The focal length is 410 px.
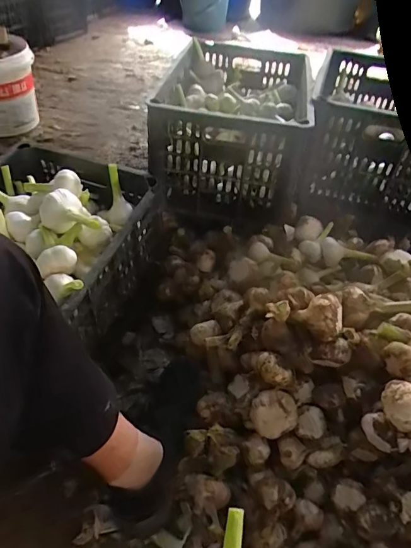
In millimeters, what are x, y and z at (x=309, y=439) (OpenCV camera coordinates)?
(147, 234, 570)

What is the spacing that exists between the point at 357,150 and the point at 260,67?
0.422 metres

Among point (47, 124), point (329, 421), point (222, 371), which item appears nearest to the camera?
point (329, 421)

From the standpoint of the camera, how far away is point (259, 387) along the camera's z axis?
22.95 inches

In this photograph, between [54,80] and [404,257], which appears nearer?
[404,257]

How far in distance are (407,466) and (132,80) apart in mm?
1532

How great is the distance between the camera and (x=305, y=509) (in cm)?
53.6

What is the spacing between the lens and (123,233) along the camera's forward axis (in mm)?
627

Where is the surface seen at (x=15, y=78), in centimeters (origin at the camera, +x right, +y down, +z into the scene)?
(-43.5, -44.8, 92.8)

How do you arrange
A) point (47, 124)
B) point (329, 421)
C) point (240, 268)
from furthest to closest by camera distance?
point (47, 124) → point (240, 268) → point (329, 421)

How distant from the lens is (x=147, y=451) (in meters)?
0.524

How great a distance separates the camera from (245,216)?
0.879 m

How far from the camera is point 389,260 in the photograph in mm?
762

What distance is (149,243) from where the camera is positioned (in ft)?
2.595

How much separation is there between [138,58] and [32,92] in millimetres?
1031

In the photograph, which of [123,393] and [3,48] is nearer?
[123,393]

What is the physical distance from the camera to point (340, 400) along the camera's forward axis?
57.5 centimetres

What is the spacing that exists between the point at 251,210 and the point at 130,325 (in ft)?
1.140

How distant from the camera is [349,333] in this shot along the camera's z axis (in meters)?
0.518

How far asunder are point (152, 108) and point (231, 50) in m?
0.489

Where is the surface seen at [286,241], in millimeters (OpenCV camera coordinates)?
(165, -66, 827)

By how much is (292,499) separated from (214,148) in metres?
0.606

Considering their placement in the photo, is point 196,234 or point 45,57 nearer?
point 196,234
